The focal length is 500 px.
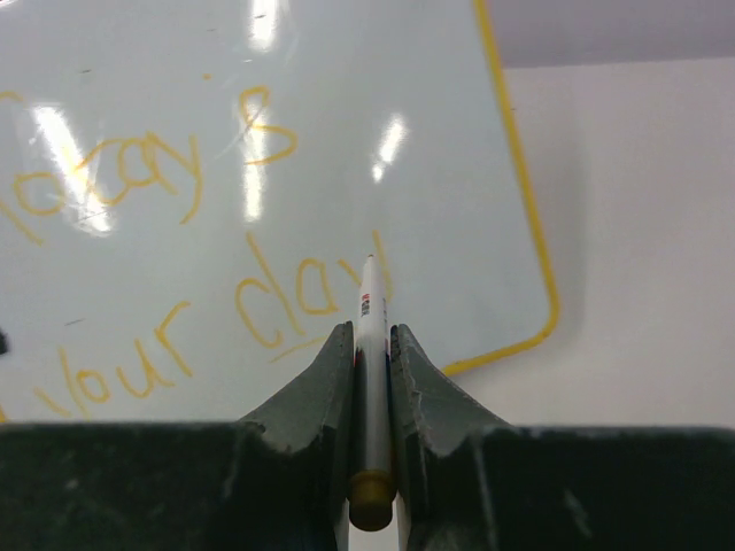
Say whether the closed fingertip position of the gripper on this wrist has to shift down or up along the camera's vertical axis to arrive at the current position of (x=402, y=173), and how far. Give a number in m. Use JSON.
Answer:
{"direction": "up", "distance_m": 0.073}

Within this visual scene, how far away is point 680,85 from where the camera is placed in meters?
0.487

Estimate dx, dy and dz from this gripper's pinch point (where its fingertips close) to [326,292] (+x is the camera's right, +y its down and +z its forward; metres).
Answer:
(-0.025, -0.008, 0.140)

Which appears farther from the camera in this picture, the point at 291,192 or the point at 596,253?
the point at 596,253

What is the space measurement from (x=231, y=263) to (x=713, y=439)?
10.77 inches

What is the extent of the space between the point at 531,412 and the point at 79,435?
1.052 ft

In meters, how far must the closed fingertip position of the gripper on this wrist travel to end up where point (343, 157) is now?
0.146

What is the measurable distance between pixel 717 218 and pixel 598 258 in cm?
10.1

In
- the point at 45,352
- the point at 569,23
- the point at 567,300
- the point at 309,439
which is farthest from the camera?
the point at 569,23

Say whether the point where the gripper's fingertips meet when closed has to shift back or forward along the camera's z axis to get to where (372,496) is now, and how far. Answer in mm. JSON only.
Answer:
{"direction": "back", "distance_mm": 65}

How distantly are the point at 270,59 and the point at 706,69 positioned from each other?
47.2 cm

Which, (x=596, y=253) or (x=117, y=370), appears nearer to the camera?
(x=117, y=370)

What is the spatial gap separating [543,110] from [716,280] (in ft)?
0.795

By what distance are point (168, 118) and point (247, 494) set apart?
0.268m

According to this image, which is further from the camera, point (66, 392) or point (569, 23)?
point (569, 23)

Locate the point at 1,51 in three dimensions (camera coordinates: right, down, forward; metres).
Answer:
(-0.189, -0.116, 0.259)

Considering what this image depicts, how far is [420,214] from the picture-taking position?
27.6 cm

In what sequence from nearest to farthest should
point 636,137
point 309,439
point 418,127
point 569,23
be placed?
point 309,439 < point 418,127 < point 636,137 < point 569,23

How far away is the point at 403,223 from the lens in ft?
0.911

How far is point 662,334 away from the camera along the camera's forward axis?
33.4cm

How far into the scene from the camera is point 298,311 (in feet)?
0.963

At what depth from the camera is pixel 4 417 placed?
1.011ft

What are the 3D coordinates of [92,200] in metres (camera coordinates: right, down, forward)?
(-0.153, -0.042, 0.279)

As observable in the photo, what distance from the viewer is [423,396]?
9.0 cm

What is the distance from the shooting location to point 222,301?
293 millimetres

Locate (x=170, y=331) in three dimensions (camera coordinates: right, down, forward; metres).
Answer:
(-0.118, 0.033, 0.298)

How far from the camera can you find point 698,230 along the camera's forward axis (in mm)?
379
